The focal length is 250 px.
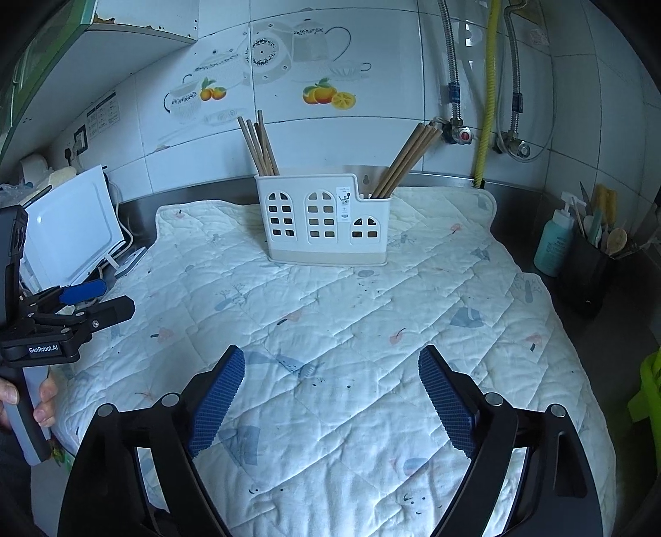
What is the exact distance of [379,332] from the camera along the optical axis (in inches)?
10.86

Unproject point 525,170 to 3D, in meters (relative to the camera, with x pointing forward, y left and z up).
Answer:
(0.404, -0.439, 0.247)

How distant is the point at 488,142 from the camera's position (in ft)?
1.245

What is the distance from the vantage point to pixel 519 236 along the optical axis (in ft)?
1.544

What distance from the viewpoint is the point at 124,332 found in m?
0.279

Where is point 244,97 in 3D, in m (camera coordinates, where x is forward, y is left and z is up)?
(0.393, 0.171, 0.368)

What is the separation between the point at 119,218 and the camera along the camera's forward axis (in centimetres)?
54.3

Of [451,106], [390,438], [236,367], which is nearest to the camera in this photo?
[236,367]

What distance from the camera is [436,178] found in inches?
17.31

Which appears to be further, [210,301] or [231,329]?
[210,301]

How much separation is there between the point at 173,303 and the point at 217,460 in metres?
0.252

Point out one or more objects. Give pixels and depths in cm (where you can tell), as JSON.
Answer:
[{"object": "quilted white mat", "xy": [351, 331], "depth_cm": 28.1}, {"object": "black tool pot", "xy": [591, 269]}, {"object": "white board", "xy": [79, 231]}, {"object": "teal soap bottle", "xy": [556, 244]}]

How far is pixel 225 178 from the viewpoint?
0.498 m

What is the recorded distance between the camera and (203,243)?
491 mm

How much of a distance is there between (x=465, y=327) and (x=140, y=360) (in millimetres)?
403

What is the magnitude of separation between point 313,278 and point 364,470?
0.264 m

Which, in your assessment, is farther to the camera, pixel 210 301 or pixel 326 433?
pixel 210 301

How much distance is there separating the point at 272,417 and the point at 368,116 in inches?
19.59
